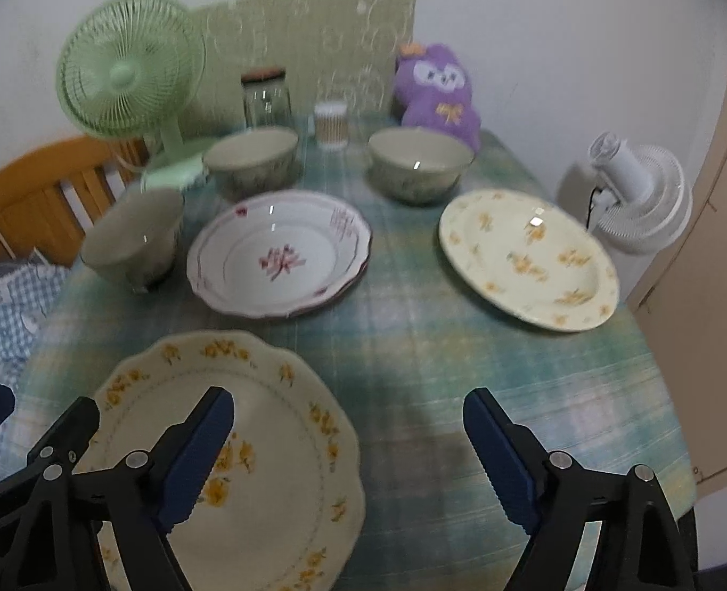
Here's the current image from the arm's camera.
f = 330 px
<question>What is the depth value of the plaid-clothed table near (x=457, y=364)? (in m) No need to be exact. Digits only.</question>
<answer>0.25</answer>
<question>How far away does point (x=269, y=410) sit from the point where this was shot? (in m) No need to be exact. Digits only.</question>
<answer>0.21</answer>
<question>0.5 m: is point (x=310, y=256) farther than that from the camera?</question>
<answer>no</answer>
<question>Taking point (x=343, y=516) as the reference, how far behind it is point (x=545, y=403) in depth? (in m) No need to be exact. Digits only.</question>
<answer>0.07</answer>
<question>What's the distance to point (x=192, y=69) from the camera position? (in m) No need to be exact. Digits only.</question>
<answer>0.30</answer>
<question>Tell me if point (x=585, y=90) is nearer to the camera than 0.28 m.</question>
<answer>no</answer>
